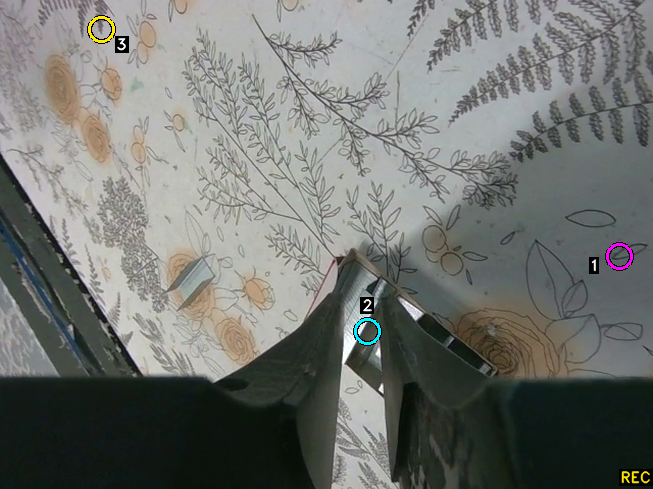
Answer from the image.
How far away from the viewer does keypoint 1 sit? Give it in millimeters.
Around 116 mm
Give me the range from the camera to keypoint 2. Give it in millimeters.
Around 169 mm
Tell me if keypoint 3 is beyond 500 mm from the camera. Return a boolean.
False
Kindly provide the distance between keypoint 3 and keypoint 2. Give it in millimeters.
Around 208 mm
